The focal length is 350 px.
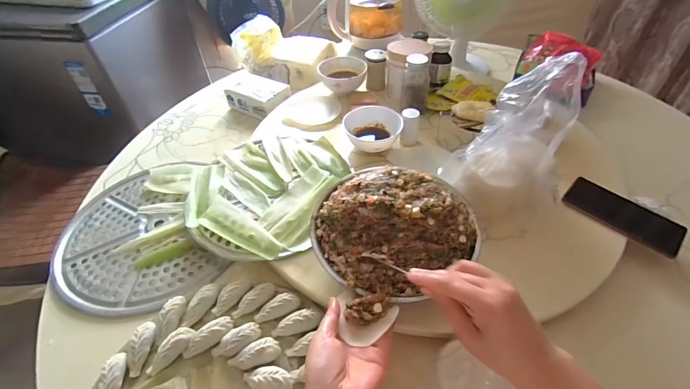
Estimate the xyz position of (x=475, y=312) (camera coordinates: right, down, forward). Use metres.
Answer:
(0.112, 0.100, 0.299)

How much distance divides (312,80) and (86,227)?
550 millimetres

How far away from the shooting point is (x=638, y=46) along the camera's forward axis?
4.121 ft

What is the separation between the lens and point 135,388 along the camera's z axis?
0.44m

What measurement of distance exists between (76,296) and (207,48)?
4.197 ft

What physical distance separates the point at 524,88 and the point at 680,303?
1.191 ft

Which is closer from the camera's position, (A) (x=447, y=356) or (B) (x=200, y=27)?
(A) (x=447, y=356)

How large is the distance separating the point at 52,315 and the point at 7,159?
2.956 feet

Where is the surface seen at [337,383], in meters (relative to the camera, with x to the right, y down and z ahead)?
(-0.006, 0.167, 0.316)

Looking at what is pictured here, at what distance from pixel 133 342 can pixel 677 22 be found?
5.497 ft

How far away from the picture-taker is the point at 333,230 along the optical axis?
18.71 inches

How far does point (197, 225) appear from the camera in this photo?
560 mm

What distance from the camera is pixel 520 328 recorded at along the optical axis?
0.971ft

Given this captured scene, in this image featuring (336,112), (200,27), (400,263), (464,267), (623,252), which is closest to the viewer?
(464,267)

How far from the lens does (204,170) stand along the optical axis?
25.66 inches

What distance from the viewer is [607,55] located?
4.193 feet

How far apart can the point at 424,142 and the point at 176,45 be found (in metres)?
1.10

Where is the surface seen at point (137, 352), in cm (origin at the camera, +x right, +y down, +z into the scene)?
(-25.9, 19.7, 45.3)

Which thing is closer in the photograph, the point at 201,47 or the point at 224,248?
the point at 224,248

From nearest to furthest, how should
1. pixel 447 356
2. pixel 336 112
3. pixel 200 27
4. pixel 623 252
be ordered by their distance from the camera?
pixel 447 356 → pixel 623 252 → pixel 336 112 → pixel 200 27

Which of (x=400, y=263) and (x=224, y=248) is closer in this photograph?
(x=400, y=263)

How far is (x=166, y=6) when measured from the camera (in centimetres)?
124.5

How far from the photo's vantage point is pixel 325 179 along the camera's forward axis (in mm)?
593
